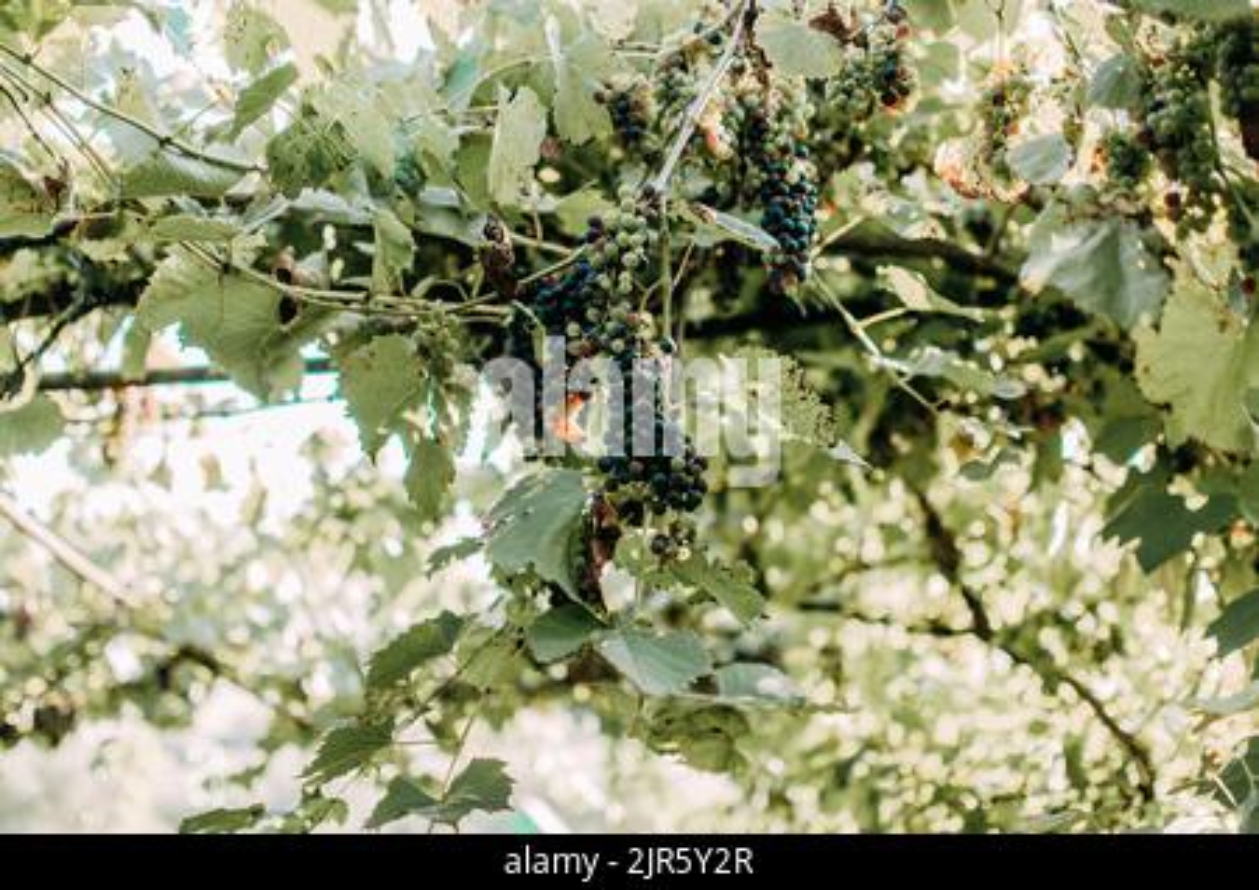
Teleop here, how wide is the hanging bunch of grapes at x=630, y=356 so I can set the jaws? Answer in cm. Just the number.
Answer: 8
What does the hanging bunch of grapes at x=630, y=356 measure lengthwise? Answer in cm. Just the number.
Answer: 19
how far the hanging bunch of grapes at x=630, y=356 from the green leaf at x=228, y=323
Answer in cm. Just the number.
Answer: 31
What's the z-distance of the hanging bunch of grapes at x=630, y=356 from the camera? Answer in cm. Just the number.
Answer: 132
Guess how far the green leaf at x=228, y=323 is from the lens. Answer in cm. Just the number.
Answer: 151
